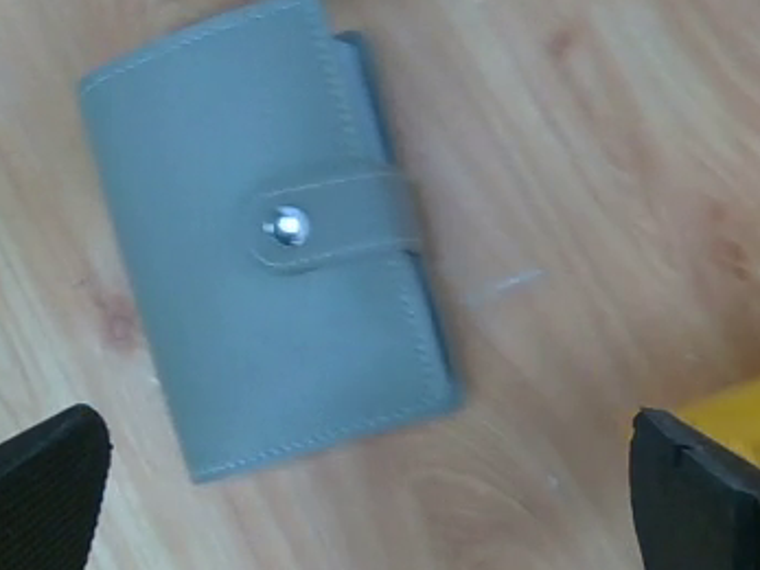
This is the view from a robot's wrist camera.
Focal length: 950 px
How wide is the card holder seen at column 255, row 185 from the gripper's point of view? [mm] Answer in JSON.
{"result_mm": 72}
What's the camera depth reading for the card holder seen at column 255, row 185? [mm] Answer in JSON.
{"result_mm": 219}
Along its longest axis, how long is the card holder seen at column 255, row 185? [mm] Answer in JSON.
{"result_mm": 103}
